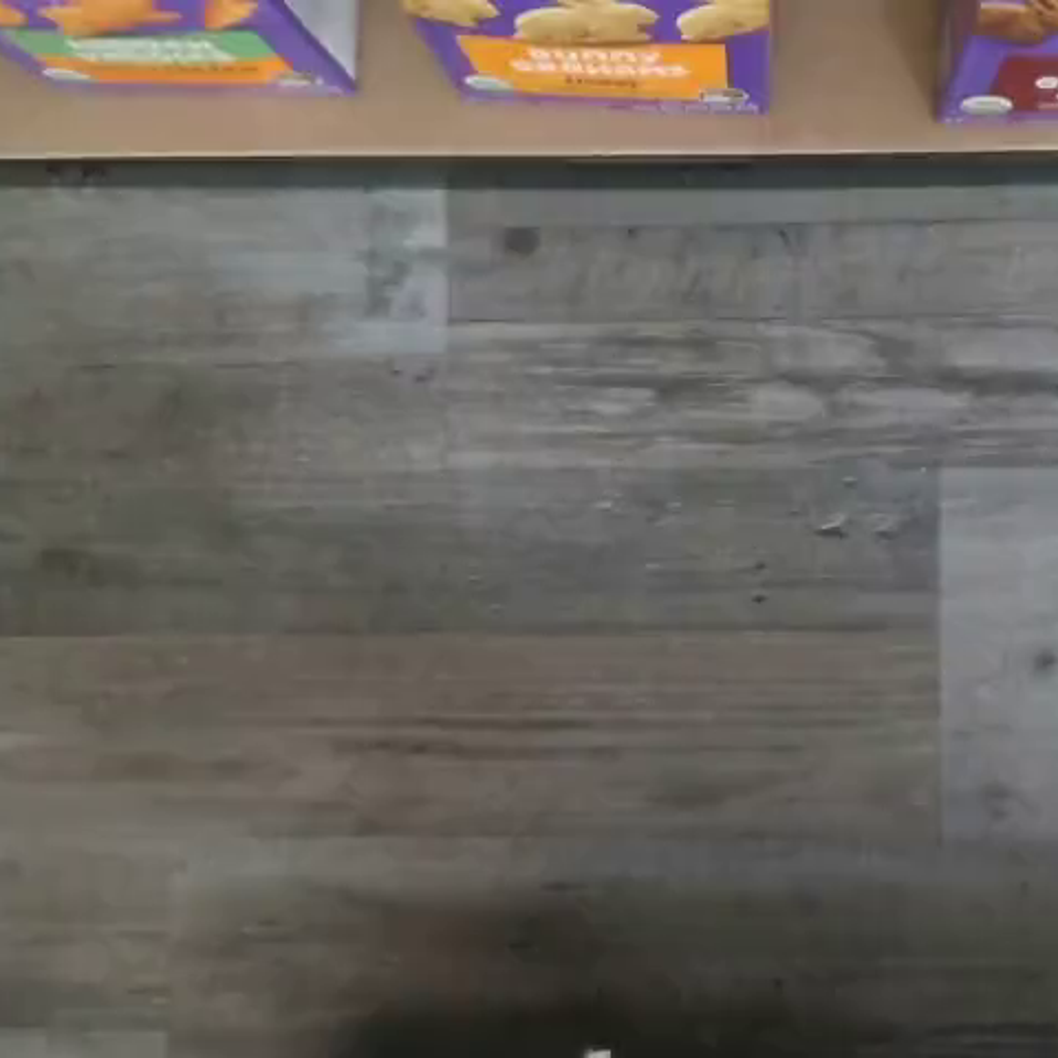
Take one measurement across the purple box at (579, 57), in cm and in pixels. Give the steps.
Real size ≈ 13.4 cm
Endpoints: (439, 57), (770, 57)
Size in the image = 770 - 439 = 331 px
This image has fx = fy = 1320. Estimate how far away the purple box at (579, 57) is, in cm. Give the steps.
Depth = focal length × real size / size in the image = 1320 × 13.4 / 331 = 53.4 cm
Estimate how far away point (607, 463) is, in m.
0.668
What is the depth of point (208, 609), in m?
0.678
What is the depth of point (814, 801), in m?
0.662
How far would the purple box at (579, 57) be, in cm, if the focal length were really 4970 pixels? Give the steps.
Depth = focal length × real size / size in the image = 4970 × 13.4 / 331 = 201.2 cm
